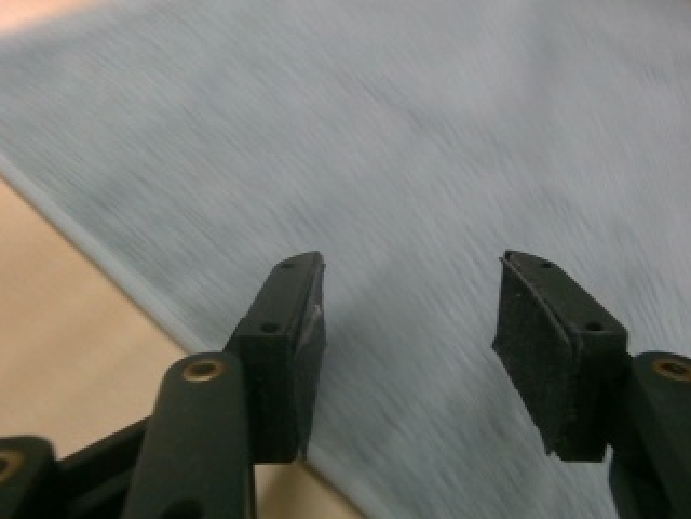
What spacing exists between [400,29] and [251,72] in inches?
3.20

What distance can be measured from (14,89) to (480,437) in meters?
0.189

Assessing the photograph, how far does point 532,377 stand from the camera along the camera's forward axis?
0.084m

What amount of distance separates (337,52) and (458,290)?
0.401ft

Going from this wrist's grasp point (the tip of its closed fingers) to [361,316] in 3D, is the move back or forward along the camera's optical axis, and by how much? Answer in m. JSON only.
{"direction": "forward", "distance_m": 0.030}

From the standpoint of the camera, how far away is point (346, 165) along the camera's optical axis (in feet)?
0.565

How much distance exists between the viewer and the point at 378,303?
0.145 m

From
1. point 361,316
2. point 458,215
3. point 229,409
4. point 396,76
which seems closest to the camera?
point 229,409

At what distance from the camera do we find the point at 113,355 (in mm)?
124

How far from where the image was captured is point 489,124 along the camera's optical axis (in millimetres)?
199

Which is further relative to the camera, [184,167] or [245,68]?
[245,68]

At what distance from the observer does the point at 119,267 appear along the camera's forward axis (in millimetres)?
137

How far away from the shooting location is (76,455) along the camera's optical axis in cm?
6.3

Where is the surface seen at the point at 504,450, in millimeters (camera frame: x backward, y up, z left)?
(-123, -51, -42)

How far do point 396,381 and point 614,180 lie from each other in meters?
0.136

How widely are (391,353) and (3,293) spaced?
107mm

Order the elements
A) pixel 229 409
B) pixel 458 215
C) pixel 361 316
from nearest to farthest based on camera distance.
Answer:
1. pixel 229 409
2. pixel 361 316
3. pixel 458 215

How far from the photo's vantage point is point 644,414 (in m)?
0.060

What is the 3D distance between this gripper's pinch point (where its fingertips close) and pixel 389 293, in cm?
3.6

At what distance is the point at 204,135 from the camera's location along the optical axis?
0.551ft

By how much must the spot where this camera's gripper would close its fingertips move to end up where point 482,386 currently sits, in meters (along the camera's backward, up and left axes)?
(-0.023, -0.030, -0.025)

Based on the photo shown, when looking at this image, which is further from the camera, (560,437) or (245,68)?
(245,68)

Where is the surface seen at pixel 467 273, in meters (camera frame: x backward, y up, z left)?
(-0.156, -0.005, -0.041)

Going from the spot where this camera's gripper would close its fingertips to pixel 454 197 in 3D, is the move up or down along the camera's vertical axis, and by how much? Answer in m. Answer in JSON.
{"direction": "up", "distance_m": 0.029}

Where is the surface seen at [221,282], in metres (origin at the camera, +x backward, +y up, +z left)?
(-0.139, -0.007, 0.036)

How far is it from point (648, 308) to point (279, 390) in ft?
0.486

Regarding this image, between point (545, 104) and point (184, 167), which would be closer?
point (184, 167)
